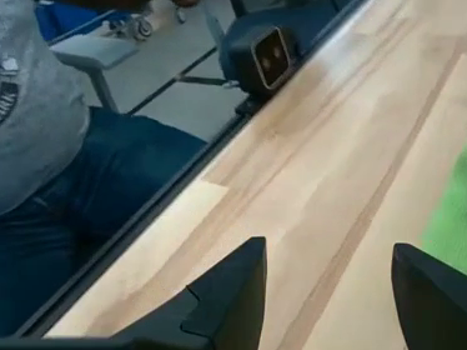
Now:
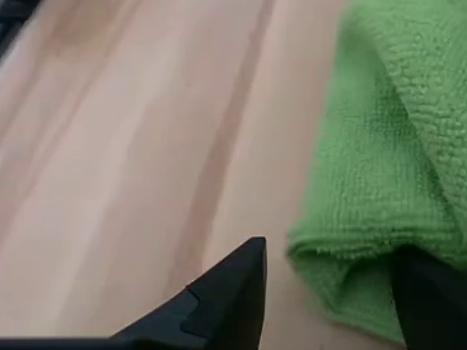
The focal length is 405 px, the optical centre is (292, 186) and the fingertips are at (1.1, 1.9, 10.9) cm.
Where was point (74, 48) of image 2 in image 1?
[282, 136]
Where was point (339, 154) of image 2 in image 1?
[444, 222]
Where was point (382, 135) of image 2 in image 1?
out of view
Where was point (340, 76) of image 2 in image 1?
[453, 183]
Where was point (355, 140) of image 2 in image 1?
[456, 220]
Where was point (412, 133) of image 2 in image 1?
out of view
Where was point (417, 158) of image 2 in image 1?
out of view
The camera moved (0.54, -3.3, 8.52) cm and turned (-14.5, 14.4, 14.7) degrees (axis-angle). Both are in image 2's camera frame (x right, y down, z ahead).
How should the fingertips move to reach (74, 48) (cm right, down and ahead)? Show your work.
In image 1: (282, 136)
Lens distortion: small
Without the rotation = (282, 136) rotated by (14.5, -14.4, -14.7) degrees = (145, 41)
Parallax in x = 145 - 74 = 71 px
Pixels from centre = 145 - 292 = -147 px
Depth = (focal length · move right - pixels from centre · move ahead) / parallax = (405 · 0.54 - (-147) · 8.52) / 71 = (218.7 - (-1252.44)) / 71 = 1471.14 / 71 = 20.7 cm
Right of the camera ≈ -11.3 cm
Down from the camera ≈ -7.2 cm
From the fingertips = (right, down, depth) - fingertips = (-11.3, -7.2, 20.7) - (1.1, 1.9, 10.9) = (-12.4, -9.1, 9.8) cm
Between the fingers? no
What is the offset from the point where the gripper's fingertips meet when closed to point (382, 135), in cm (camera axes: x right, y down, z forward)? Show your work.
In image 1: out of view, so can't triangulate
Estimated depth ≈ 10.5 cm
Right of the camera = (x - centre x) · depth / focal length = (382 - 292) · 10.5 / 405 = 2.3 cm
Down from the camera = (y - centre y) · depth / focal length = (135 - 186) · 10.5 / 405 = -1.3 cm
From the fingertips = (right, down, depth) - fingertips = (2.3, -1.3, 10.5) - (1.1, 1.9, 10.9) = (1.2, -3.2, -0.4) cm
Between the fingers? no
